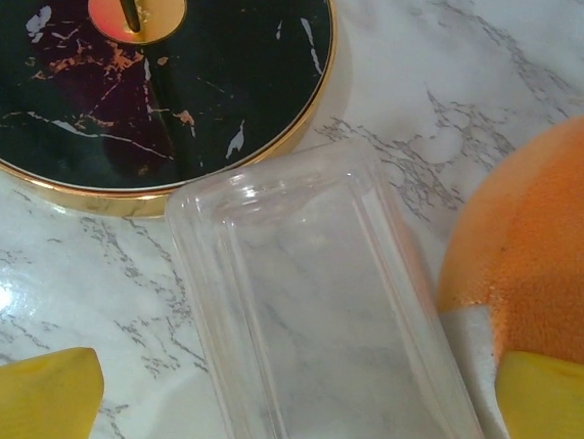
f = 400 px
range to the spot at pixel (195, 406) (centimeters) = 13
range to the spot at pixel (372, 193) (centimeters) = 16
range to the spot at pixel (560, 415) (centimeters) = 7
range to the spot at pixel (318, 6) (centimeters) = 16
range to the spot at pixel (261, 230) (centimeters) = 15
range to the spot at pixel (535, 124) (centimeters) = 18
